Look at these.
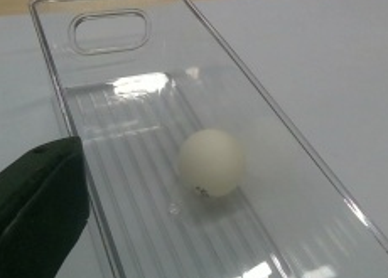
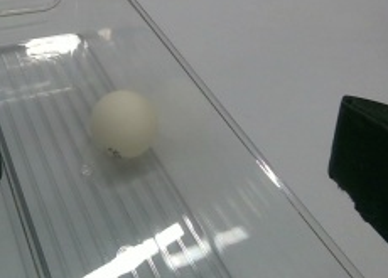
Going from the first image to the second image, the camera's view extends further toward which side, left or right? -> right
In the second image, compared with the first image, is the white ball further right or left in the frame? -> left
